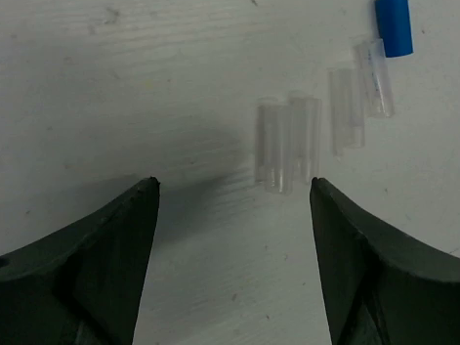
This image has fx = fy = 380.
How far to the left or right of where the gripper is pointing is the blue cap @ (393, 8)? (in m)
right by 0.075 metres
If the hand keeps moving straight where it points, how far until the fingertips are level with the blue cap @ (393, 8)? (in m)
about 0.087 metres
